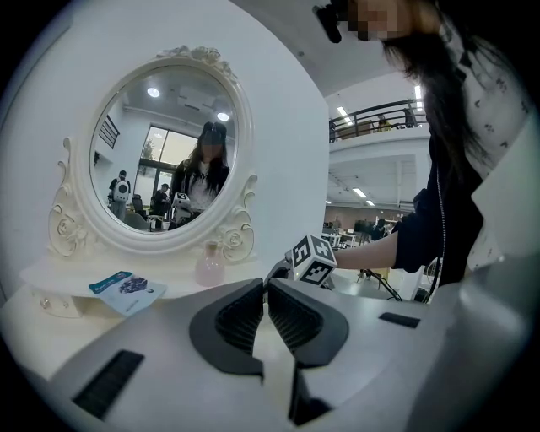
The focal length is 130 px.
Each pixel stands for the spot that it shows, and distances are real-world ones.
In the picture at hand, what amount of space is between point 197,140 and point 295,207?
0.501 m

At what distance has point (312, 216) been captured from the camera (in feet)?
2.447

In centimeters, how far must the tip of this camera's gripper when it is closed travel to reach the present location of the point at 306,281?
14.7

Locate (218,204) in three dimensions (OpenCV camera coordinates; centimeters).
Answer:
(-15.1, -3.4, 36.3)

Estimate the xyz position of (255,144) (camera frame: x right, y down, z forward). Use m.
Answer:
(-0.050, -0.261, 0.427)

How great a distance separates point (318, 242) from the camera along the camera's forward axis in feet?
0.790

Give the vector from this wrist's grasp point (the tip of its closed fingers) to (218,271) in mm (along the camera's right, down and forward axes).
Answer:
(-139, 89, 191)

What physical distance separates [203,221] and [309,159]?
0.631 meters

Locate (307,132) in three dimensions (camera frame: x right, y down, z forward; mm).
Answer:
(222, -481, 642)

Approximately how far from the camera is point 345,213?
5313mm

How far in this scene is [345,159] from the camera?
2.340 m

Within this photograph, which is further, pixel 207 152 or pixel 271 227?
pixel 271 227

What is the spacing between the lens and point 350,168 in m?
2.797

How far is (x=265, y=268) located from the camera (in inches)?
20.54

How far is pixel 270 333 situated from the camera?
242 mm

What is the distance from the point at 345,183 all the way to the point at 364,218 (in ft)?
7.527

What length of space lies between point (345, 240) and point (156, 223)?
658.2cm

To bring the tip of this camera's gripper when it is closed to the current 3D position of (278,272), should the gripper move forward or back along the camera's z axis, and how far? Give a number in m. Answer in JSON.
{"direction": "forward", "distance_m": 0.199}

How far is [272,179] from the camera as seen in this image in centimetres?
50.5

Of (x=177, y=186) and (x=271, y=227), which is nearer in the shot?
(x=177, y=186)

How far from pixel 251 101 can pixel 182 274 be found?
24.52 inches

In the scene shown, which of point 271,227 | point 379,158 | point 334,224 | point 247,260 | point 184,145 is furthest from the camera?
point 334,224

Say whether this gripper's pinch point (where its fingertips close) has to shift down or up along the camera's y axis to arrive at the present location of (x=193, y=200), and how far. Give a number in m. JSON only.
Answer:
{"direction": "up", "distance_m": 0.100}

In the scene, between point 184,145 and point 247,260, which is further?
point 247,260

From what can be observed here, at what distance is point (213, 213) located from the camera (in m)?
0.354

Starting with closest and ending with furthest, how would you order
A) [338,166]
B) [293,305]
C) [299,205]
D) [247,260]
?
[293,305], [247,260], [299,205], [338,166]

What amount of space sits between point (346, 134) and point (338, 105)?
167.9cm
